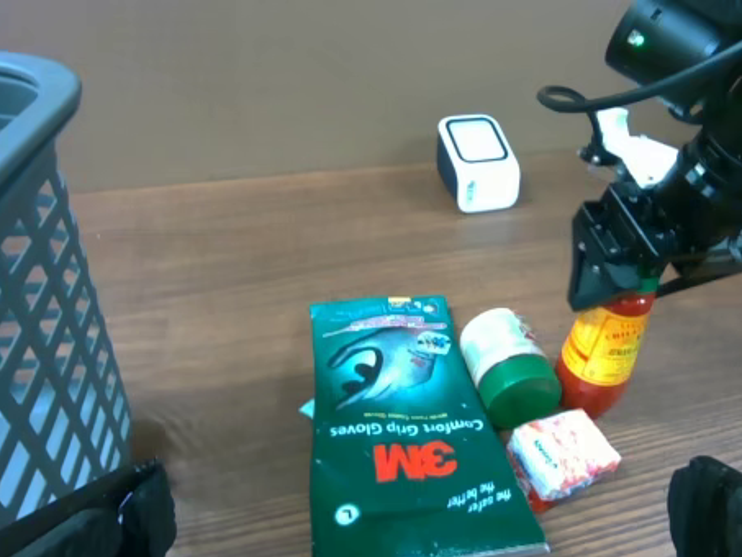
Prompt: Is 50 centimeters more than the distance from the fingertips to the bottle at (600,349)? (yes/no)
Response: yes

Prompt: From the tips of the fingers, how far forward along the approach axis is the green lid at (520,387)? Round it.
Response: 27 centimeters

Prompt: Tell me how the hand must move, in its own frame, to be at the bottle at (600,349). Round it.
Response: right 13 centimeters / down 15 centimeters / forward 29 centimeters

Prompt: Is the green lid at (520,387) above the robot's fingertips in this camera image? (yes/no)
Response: yes

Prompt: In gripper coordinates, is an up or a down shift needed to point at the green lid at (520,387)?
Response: down

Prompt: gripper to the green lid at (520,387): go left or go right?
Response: right

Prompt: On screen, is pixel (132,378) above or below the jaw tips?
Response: above

